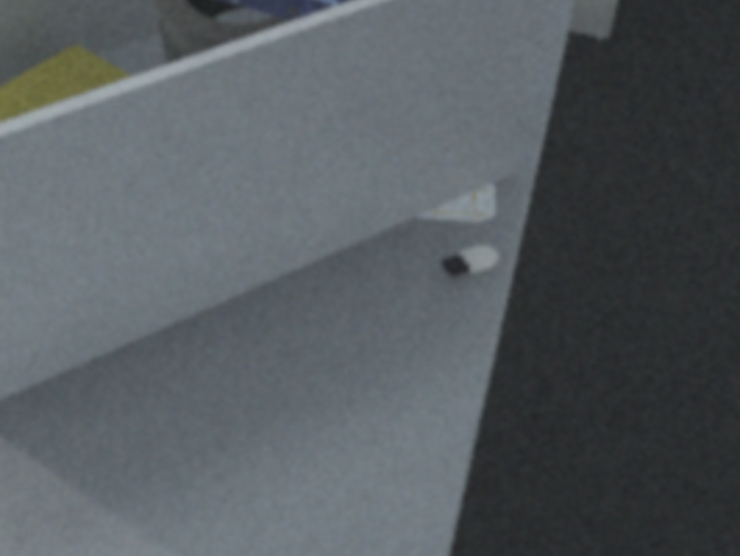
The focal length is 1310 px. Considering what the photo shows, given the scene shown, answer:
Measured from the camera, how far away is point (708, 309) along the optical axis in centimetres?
205.3

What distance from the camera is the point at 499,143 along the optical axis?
824 mm

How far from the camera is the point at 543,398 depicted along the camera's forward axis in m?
1.897

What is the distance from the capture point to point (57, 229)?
2.091 ft

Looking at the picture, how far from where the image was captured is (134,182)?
0.650m

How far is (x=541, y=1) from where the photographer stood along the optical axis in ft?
2.497

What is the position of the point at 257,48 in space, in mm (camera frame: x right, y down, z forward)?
(-56, -113, 645)

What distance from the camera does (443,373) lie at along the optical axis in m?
0.728

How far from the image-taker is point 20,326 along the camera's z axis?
2.178ft

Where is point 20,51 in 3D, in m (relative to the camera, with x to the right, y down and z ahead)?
(-0.235, -0.153, 0.870)

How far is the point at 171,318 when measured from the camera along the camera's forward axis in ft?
2.408
